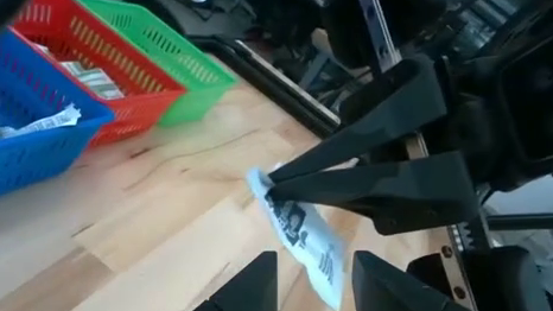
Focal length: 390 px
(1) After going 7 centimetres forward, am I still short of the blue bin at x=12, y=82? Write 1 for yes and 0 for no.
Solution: 1
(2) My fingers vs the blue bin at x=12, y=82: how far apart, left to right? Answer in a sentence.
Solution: Centering the tool tip on the blue bin at x=12, y=82 calls for a sideways translation of 0.201 metres to the left.
